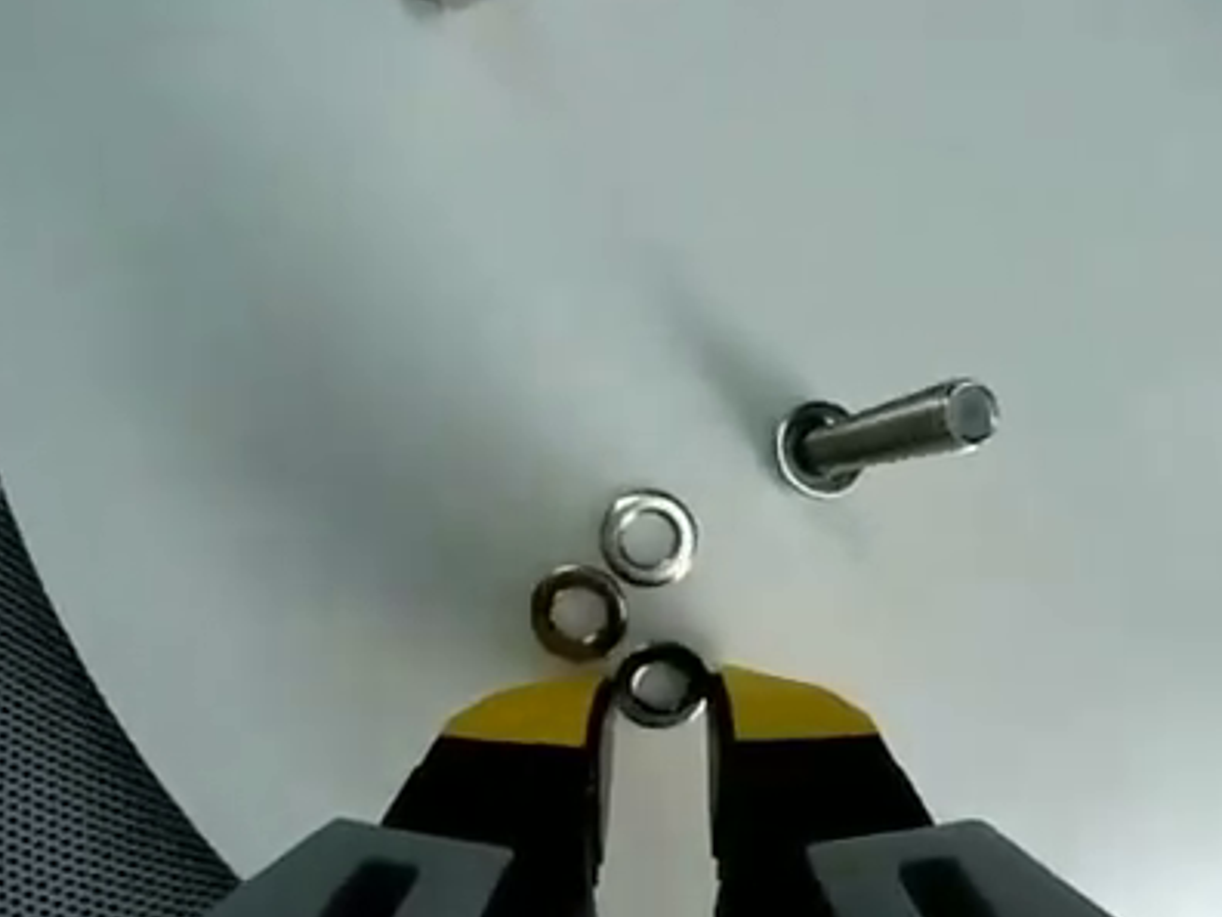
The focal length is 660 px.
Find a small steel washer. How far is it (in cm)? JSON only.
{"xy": [637, 507], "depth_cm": 13.0}
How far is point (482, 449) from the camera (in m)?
0.130
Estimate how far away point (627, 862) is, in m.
0.116
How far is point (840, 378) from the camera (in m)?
0.140
